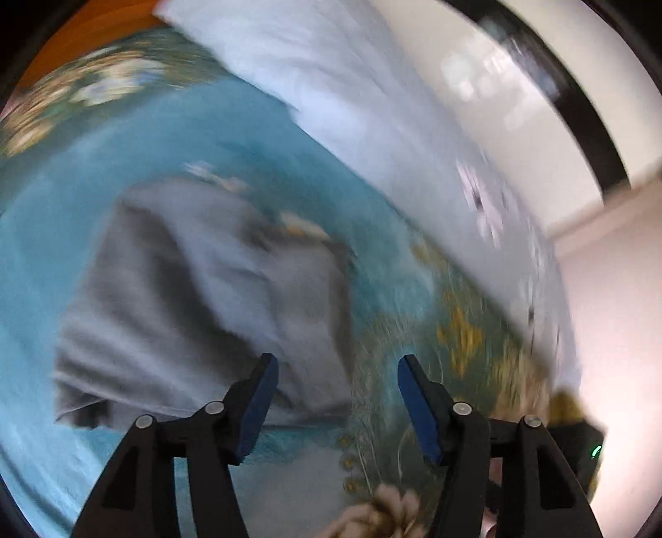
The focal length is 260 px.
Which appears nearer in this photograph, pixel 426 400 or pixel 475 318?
pixel 426 400

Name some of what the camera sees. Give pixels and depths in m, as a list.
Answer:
- grey garment (198, 298): 0.198 m

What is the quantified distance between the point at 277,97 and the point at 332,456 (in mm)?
533

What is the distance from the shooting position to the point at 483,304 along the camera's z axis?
1.404 ft

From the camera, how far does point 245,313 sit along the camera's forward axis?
21.1cm

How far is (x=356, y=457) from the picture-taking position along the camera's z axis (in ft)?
0.69

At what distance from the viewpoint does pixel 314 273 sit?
0.26 meters

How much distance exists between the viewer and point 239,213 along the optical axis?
24.4 centimetres

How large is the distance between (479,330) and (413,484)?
28.0 cm

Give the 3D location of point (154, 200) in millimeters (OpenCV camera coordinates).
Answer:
(-186, -90, 204)

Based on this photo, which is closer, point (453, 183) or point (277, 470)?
point (277, 470)

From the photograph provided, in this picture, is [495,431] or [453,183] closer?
[495,431]

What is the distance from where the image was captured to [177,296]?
18.5 centimetres

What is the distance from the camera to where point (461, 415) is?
0.223 feet

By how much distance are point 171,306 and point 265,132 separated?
281 mm

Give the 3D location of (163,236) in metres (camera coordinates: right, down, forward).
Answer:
(-0.162, -0.049, 0.198)

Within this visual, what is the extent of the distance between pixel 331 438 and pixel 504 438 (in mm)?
187

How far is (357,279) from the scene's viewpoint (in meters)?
0.30
